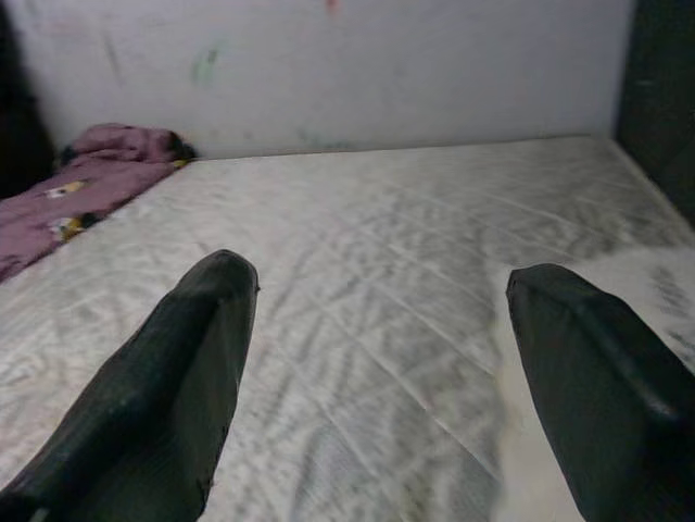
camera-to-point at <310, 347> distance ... 0.624m
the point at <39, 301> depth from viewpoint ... 0.851m
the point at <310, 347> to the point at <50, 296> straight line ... 0.577m
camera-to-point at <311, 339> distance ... 0.637m
